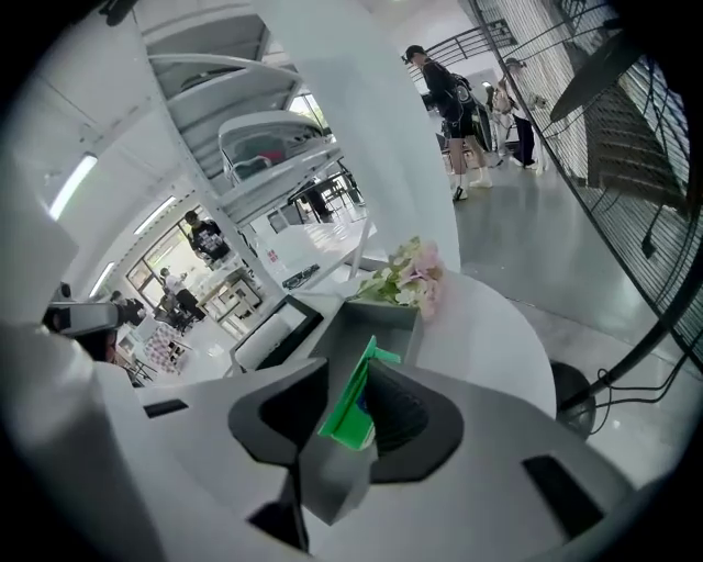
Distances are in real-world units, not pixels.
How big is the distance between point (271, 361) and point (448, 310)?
27.3 cm

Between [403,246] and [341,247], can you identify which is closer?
[403,246]

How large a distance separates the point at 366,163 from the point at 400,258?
386 millimetres

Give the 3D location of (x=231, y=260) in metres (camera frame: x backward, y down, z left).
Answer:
(-1.851, -0.223, 1.561)

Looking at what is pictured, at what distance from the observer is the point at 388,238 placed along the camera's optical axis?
2.095 ft

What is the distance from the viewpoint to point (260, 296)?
7.660 feet

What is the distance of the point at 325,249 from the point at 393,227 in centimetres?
40.1

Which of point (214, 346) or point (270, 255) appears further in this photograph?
point (214, 346)

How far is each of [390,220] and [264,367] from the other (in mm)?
553

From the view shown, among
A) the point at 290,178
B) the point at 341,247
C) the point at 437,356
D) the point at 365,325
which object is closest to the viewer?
the point at 437,356

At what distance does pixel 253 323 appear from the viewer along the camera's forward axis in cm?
193.7

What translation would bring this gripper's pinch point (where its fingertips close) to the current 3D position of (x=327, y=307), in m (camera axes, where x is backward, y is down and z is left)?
(-0.148, -0.006, 0.031)

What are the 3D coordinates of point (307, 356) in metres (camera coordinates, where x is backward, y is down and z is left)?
(-0.208, 0.106, 0.062)

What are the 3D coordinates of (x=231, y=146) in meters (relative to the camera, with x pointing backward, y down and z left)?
(-0.379, -0.427, 0.393)

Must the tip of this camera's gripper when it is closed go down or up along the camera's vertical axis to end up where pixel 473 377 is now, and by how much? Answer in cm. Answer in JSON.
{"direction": "down", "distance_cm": 6.5}

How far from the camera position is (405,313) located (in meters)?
0.21

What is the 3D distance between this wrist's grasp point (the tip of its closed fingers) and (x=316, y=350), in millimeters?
126

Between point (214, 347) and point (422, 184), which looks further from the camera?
point (214, 347)

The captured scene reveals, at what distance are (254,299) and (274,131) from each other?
7.305 ft

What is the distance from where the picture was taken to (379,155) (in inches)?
16.11

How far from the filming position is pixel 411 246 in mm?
257

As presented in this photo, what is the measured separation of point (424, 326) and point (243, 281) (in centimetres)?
240.3

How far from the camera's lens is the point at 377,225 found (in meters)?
0.63

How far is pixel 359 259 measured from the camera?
708 mm

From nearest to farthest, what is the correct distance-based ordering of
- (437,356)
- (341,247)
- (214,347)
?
(437,356) < (341,247) < (214,347)

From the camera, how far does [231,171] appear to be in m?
0.42

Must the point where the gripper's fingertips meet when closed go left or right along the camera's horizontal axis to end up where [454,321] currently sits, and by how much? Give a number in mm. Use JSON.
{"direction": "right", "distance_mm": 158}
